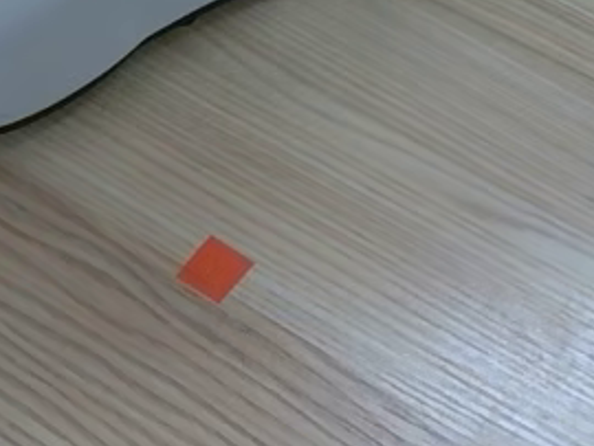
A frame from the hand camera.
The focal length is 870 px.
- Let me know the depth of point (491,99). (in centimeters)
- Roughly 34.4 centimeters.
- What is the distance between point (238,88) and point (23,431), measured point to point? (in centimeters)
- Estimated: 14.9 centimeters.
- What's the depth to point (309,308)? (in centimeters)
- 29.7 centimeters, roughly.
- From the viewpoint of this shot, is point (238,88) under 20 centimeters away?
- No.
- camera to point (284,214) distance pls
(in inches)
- Estimated at 12.3 inches.
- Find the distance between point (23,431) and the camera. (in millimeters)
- Somewhere near 272 millimeters.
